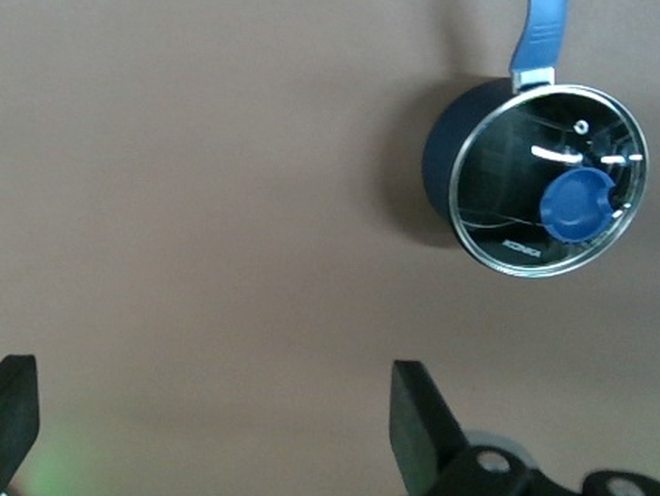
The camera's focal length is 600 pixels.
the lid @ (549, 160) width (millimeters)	158
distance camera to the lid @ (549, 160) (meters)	0.524
